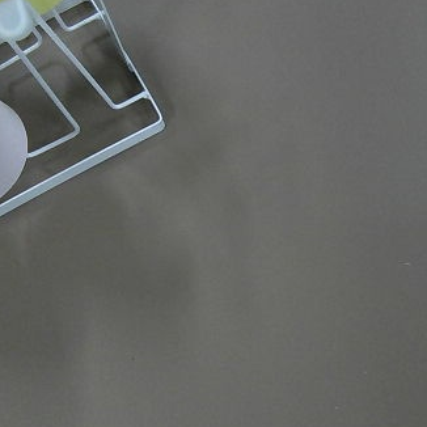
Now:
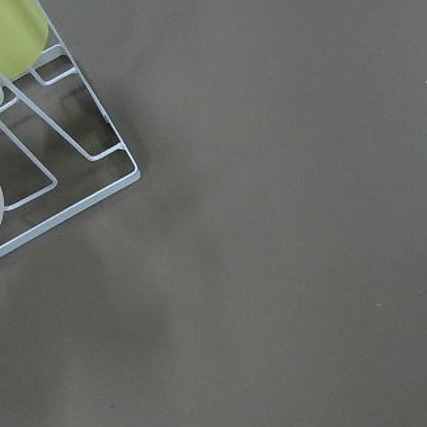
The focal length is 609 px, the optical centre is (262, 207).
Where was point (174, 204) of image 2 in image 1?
[199, 156]
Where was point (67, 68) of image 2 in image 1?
[90, 14]
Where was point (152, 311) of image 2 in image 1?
[175, 263]
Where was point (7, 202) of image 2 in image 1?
[29, 147]
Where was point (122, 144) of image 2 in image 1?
[146, 93]
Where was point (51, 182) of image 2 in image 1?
[74, 129]
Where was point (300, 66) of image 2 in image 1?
[331, 18]
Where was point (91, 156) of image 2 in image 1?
[114, 104]
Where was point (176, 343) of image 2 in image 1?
[199, 297]
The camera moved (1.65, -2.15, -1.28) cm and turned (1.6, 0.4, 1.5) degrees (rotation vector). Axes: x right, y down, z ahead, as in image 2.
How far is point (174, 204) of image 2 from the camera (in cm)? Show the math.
In image 1: (199, 156)
Lens distortion: small
Without the rotation = (199, 156) rotated by (-1.6, -0.4, -1.5) degrees = (194, 175)
Shift in y = 175 - 204 = -29 px
Pixels from centre = 175 - 207 = -32 px
Depth = (focal length * move down - pixels from centre * move ahead) / shift = (609 * (-2.15) - (-32) * (-1.28)) / (-29) = (-1309.35 - 40.96) / (-29) = -1350.31 / (-29) = 46.6 cm
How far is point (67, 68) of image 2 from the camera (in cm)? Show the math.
In image 1: (90, 14)
Lens distortion: small
Without the rotation = (90, 14) rotated by (-1.6, -0.4, -1.5) degrees = (82, 37)
Shift in y = 37 - 68 = -31 px
Pixels from centre = 37 - 207 = -170 px
Depth = (focal length * move down - pixels from centre * move ahead) / shift = (609 * (-2.15) - (-170) * (-1.28)) / (-31) = (-1309.35 - 217.6) / (-31) = -1526.95 / (-31) = 49.3 cm
